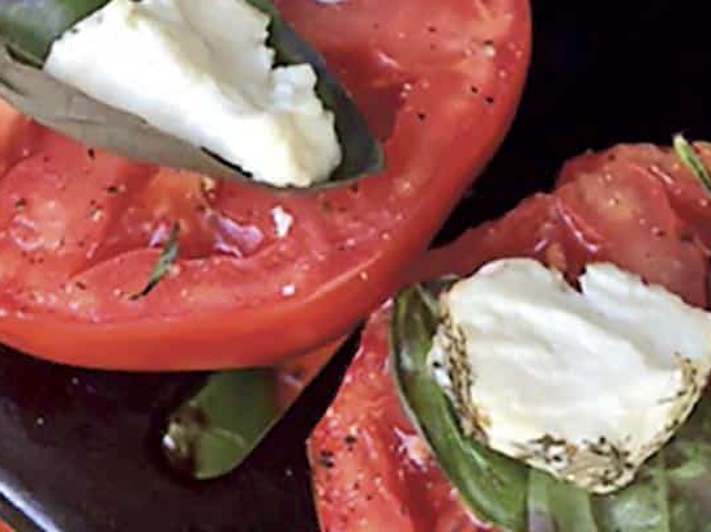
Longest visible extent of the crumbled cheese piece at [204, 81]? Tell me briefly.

Estimated 33 mm.

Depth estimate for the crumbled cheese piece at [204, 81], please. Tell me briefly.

Roughly 349 mm.

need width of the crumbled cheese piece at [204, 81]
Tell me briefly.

Maybe 17 mm.

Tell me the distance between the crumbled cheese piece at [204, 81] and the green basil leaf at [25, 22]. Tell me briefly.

My estimate is 24 mm.

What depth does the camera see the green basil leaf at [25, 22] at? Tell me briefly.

Its depth is about 357 mm.

